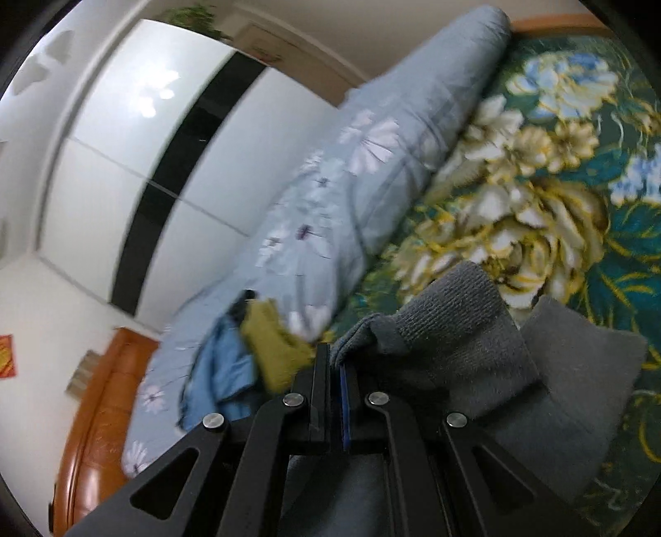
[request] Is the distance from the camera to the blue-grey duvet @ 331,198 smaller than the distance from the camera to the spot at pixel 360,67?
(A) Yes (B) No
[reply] A
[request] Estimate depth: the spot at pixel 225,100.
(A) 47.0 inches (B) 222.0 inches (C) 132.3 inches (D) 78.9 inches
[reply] A
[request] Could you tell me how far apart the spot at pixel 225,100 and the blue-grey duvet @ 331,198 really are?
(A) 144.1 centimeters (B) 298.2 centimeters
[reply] A
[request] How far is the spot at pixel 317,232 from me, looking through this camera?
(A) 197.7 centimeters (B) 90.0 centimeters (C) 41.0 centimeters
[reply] C
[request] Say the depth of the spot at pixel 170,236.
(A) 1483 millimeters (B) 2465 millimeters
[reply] A
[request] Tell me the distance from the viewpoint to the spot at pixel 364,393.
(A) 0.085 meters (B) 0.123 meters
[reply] A
